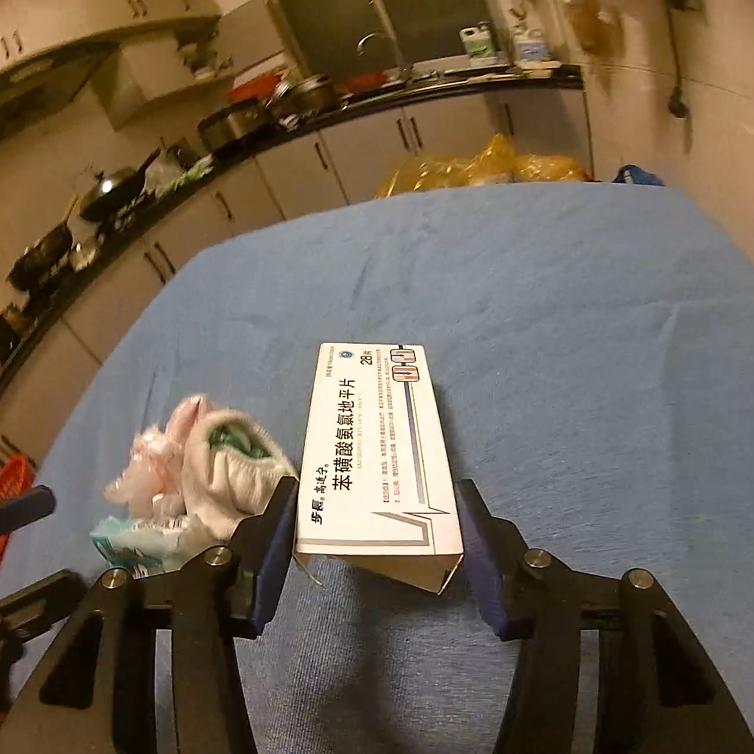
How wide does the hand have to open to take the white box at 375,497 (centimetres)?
About 4.8 centimetres.

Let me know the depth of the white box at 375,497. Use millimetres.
About 106 millimetres from the camera.

